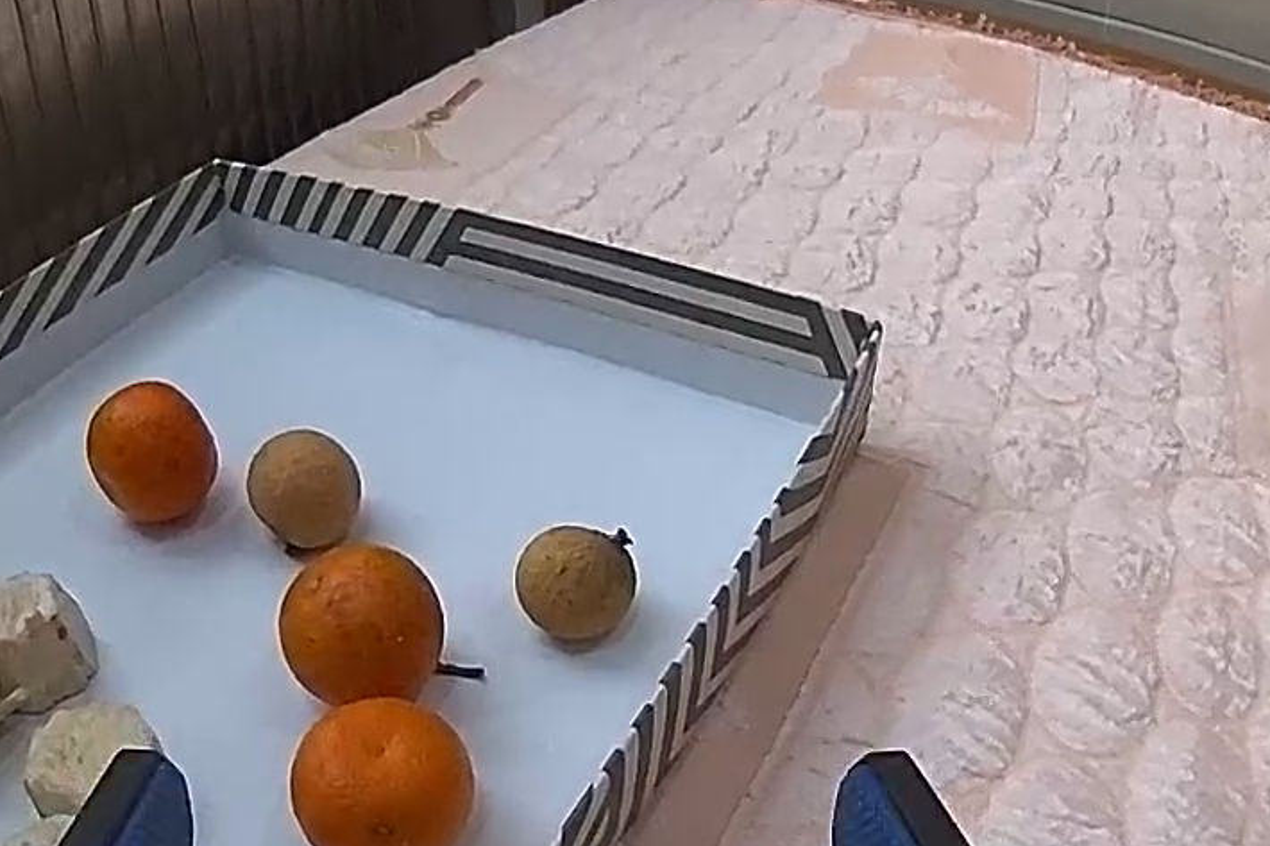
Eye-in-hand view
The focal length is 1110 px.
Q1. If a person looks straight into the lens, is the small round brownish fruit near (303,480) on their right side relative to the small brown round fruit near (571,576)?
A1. yes

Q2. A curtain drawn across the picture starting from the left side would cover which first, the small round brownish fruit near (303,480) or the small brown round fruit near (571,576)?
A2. the small round brownish fruit

